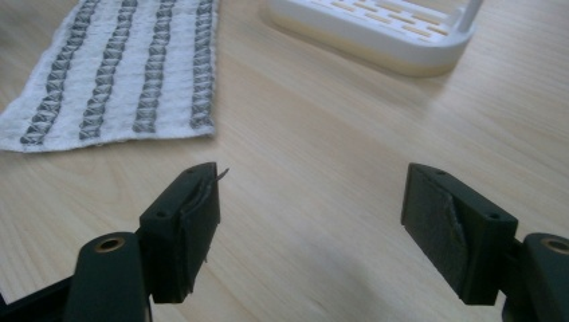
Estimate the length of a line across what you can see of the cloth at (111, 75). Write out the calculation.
Actual span: about 13.9 cm
Endpoints: (31, 75), (214, 75)
Span in the image = 214 - 31 = 183 px
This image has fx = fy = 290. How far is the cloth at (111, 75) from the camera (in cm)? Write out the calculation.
Depth = focal length * actual span / span in the image = 290 * 13.9 / 183 = 22.0 cm
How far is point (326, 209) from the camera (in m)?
0.153
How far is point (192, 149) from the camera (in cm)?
17.9
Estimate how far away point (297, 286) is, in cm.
13.3
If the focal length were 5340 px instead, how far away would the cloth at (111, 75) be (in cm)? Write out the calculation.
Depth = focal length * actual span / span in the image = 5340 * 13.9 / 183 = 405.6 cm
